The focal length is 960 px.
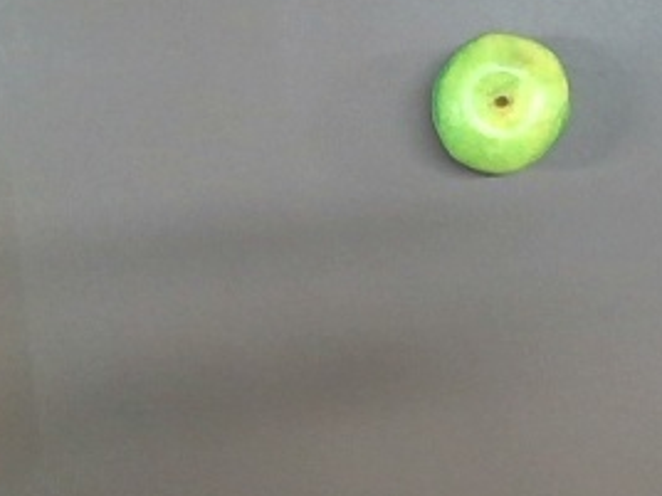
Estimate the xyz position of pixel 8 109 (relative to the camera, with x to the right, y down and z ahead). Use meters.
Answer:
(-0.205, -0.089, 0.642)

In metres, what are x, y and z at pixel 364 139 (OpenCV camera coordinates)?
(0.022, -0.069, 0.606)

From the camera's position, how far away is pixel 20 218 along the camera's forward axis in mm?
655

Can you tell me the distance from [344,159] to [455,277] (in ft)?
0.341

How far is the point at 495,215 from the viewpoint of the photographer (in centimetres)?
60.1

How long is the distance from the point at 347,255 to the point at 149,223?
13.1 centimetres

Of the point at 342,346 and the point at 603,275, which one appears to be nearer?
the point at 603,275

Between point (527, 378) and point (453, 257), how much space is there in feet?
0.309

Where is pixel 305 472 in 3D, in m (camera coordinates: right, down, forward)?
(-0.016, 0.152, 0.657)

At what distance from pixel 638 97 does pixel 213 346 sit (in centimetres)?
31.9

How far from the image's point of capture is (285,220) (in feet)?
2.052

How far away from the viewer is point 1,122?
0.644 metres

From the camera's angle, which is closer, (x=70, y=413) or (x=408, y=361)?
(x=408, y=361)

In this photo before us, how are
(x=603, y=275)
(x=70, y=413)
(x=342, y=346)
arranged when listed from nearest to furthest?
(x=603, y=275), (x=342, y=346), (x=70, y=413)

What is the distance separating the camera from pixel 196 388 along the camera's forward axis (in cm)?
65.8

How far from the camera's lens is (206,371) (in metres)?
0.654

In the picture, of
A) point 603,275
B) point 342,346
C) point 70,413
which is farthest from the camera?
point 70,413

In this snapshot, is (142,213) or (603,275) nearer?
(603,275)

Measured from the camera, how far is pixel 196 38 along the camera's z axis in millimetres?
613

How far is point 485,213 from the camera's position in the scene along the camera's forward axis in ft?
1.975

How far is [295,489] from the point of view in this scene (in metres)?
0.660

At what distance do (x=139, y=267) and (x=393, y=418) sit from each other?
0.640ft

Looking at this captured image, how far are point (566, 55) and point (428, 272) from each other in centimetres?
16.2
